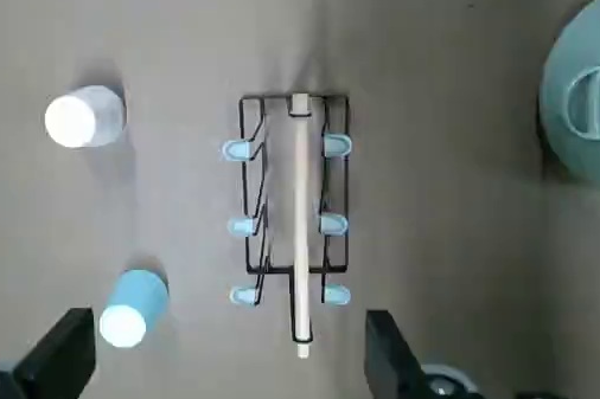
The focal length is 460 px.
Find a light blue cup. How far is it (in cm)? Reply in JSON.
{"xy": [138, 303], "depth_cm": 54.1}
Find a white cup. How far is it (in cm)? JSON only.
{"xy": [84, 118], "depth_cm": 49.6}
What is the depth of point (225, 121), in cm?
57.6
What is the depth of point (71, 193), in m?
0.599
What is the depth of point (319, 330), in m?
0.620
